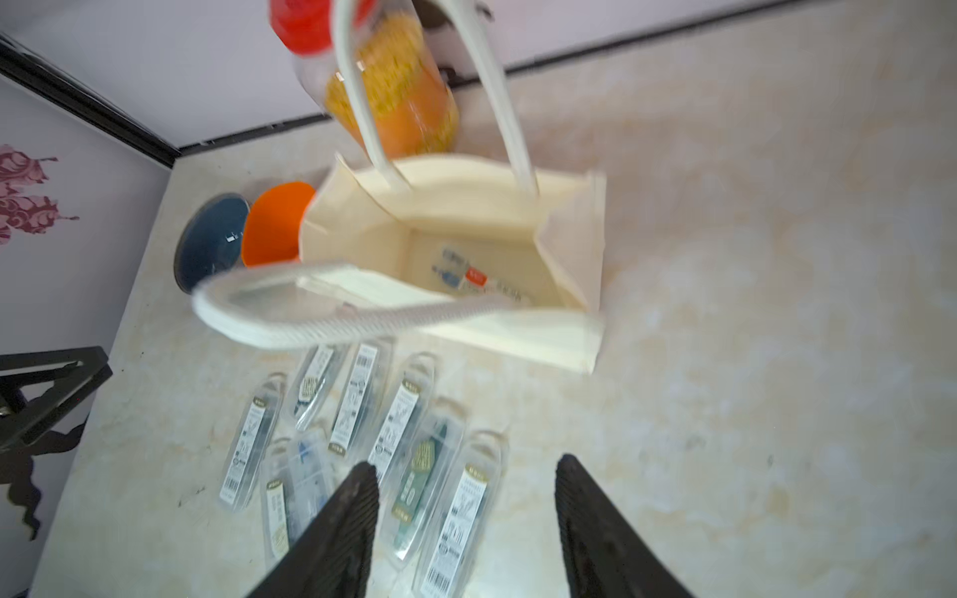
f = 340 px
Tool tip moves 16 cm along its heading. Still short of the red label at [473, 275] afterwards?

Yes.

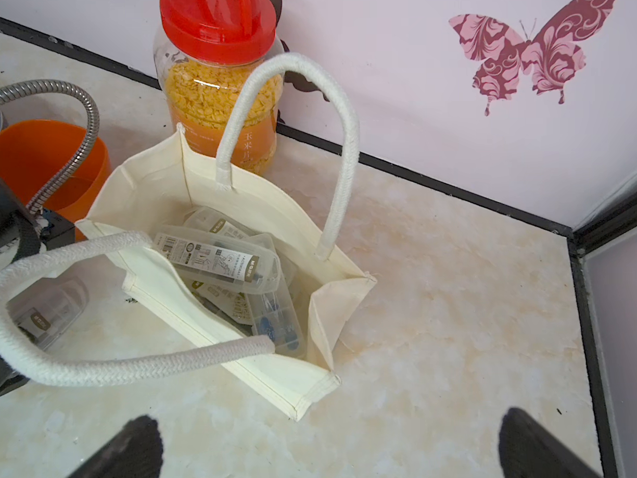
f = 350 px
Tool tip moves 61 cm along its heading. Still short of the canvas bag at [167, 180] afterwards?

No.

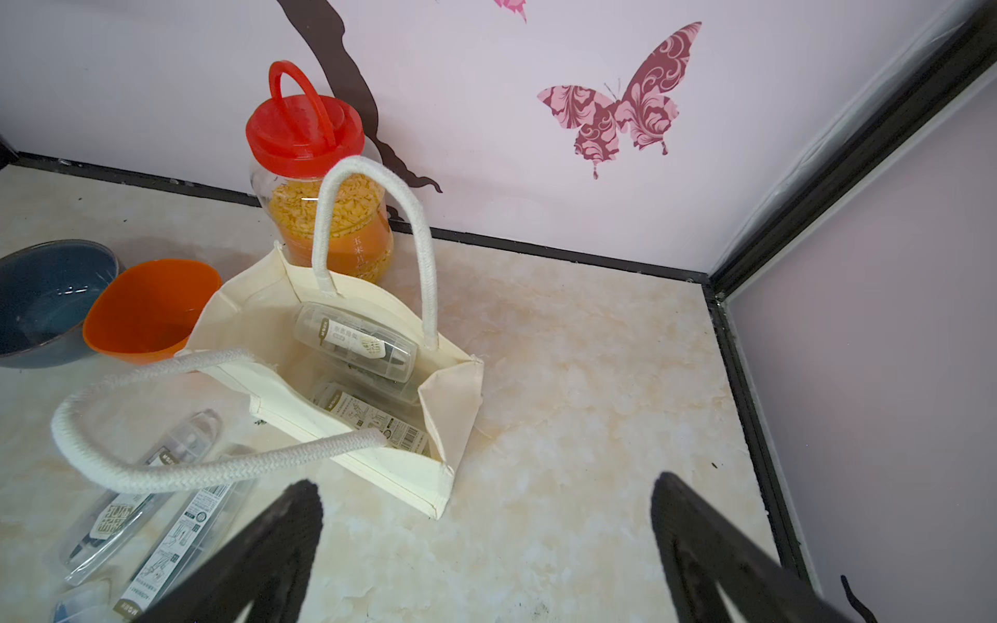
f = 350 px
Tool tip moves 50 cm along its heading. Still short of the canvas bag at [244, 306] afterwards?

No.

